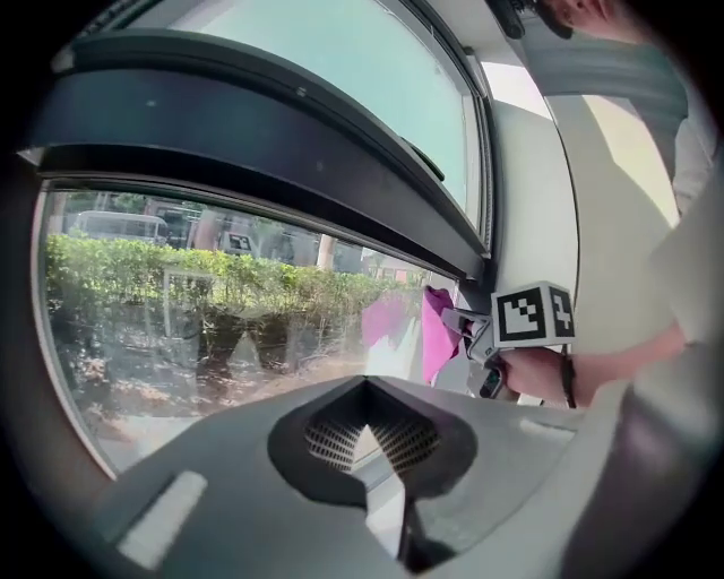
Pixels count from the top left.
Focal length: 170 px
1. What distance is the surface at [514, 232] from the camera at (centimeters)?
Maybe 46.5 centimeters.
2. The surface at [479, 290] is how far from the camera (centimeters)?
Maybe 49.6 centimeters.
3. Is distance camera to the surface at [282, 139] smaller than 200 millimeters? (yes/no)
Yes.
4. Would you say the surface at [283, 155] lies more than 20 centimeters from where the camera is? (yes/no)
No.
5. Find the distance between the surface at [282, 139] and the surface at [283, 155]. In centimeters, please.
I get 1.4 centimeters.
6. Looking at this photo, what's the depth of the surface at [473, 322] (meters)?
It's roughly 0.227 meters from the lens.
